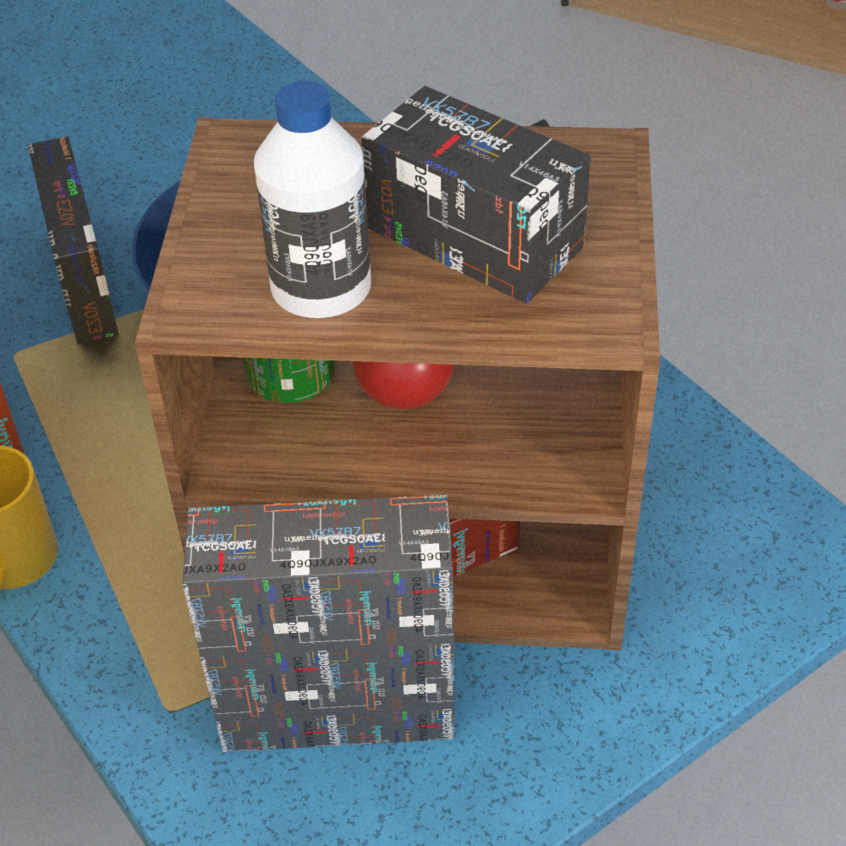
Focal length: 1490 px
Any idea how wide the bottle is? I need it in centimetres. Probably around 6.0 centimetres.
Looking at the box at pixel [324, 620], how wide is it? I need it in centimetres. Maybe 16.1 centimetres.
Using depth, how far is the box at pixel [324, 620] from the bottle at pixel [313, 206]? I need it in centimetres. It's about 26.0 centimetres.
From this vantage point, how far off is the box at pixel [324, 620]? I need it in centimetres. That's 92.2 centimetres.
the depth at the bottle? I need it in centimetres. About 82.8 centimetres.
